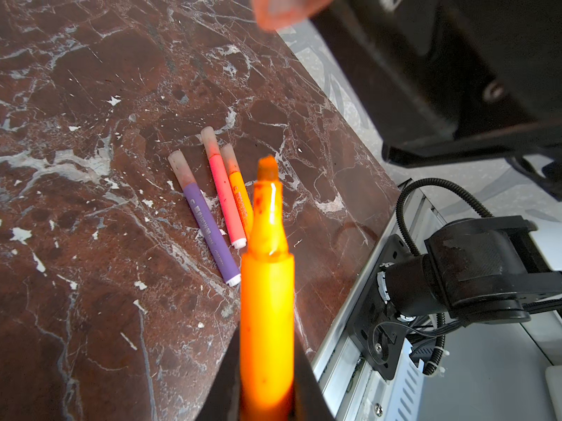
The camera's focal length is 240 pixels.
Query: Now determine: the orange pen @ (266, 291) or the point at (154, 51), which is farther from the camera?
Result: the point at (154, 51)
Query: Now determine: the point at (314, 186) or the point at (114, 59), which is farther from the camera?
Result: the point at (314, 186)
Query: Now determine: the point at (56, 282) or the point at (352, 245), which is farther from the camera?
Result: the point at (352, 245)
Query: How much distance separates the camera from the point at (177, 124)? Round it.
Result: approximately 26 cm
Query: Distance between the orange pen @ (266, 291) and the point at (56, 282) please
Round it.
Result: approximately 17 cm
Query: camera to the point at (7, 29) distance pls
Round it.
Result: approximately 20 cm
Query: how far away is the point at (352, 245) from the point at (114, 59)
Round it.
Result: approximately 36 cm
